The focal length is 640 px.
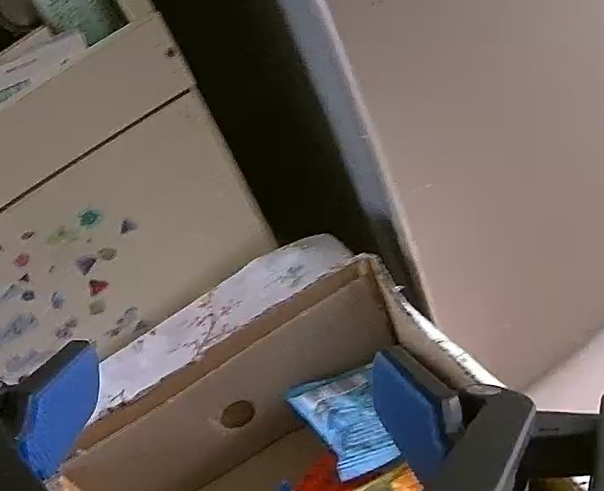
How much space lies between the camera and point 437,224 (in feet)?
1.427

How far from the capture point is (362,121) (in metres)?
0.373

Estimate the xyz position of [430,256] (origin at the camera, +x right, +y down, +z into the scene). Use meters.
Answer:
(0.091, 0.008, 0.447)

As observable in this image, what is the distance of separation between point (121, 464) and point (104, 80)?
0.233 metres

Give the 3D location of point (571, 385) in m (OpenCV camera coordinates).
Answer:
(0.278, 0.145, 0.611)

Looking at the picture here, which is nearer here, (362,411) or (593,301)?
(362,411)

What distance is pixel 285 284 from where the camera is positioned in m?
0.454

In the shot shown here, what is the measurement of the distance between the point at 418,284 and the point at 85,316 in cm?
24.4

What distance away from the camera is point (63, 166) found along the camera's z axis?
0.395m

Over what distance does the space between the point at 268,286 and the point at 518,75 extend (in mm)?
227

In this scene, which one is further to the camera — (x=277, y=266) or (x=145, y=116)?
(x=277, y=266)

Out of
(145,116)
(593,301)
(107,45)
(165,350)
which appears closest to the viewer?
(107,45)

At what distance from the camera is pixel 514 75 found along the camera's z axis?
0.403m

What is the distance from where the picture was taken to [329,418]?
0.293 meters

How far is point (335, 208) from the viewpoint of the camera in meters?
0.557

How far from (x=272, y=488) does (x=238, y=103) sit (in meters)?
0.318

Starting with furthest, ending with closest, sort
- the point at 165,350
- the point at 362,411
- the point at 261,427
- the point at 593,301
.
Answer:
the point at 593,301, the point at 165,350, the point at 261,427, the point at 362,411

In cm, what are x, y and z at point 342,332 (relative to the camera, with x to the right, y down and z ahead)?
(2.1, 4.4, 32.7)

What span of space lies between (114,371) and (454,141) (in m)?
0.291

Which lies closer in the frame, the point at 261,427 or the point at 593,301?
the point at 261,427

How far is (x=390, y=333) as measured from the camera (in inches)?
13.44

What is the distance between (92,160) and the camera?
0.404 metres

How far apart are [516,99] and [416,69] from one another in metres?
0.091
